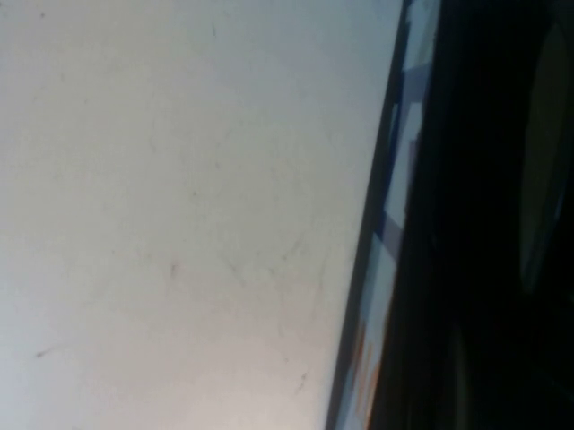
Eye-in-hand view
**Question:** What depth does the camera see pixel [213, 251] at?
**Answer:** ~138 mm

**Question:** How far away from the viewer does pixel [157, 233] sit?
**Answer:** ~135 mm

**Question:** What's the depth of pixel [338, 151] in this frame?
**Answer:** ~135 mm

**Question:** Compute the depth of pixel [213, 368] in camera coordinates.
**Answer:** ~142 mm

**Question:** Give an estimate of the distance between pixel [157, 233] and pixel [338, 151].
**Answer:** ~49 mm

